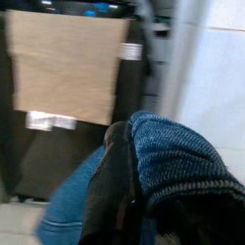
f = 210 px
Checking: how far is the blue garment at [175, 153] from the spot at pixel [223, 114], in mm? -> About 433 mm apart.
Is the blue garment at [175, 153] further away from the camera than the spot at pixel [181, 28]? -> no
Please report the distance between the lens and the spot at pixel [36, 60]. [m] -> 0.528 m from the camera.
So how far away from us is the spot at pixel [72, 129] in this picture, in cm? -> 61.4 cm or so.
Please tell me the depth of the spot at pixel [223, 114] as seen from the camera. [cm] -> Approximately 44.3 cm.
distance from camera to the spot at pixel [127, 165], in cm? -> Close to 5.9 cm.
